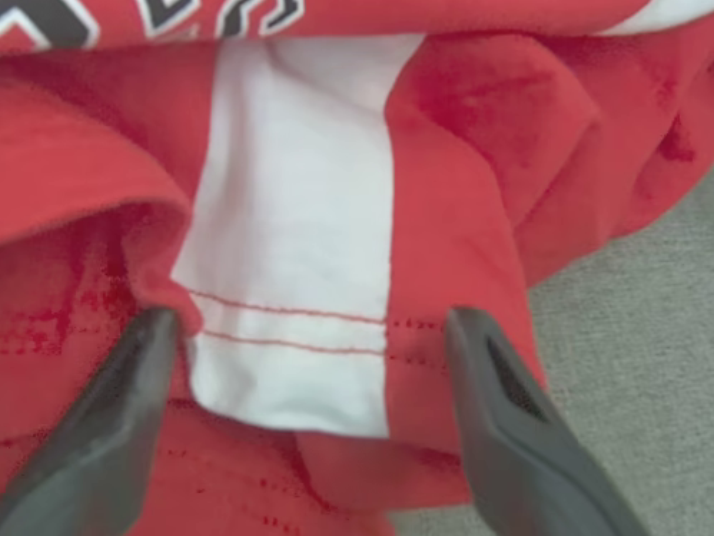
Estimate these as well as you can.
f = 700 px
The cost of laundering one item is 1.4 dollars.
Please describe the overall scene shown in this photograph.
A crumpled red garment with a white stripe and part of a printed black-and-white design lies on a grey surface. Two dark gripper fingers extend into the view from the bottom edge, on either side of the stitched hem.
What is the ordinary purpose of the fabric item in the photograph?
It is normally worn as clothing.
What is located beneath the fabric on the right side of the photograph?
A grey surface.
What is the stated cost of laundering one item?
The stated cost is 1.4 dollars per item.
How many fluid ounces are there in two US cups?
16 fluid ounces.
Hey, which is nearer the camera, the white-stripe hem seen at (282, 361) or the spot at (700, 439)?
white-stripe hem seen at (282, 361)
